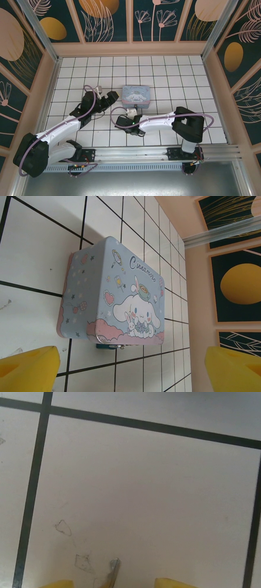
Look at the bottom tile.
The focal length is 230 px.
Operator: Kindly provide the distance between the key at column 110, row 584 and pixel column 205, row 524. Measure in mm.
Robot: 49mm
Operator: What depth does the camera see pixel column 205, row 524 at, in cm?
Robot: 10cm
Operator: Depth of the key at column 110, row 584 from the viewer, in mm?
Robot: 97mm
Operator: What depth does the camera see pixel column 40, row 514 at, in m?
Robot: 0.10m
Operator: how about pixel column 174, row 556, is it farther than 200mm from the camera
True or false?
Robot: False
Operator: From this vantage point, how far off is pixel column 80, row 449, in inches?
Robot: 4in
